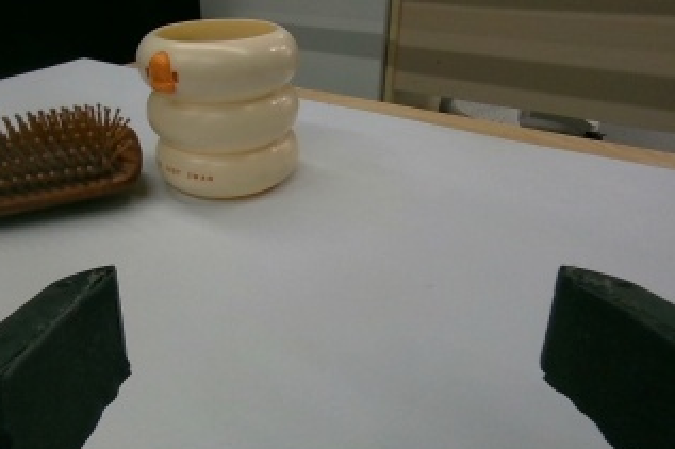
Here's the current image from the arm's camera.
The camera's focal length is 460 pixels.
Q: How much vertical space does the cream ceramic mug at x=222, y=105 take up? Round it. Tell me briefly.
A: It stands 10 centimetres high.
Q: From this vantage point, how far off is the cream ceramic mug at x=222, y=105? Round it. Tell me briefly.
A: Around 28 centimetres.
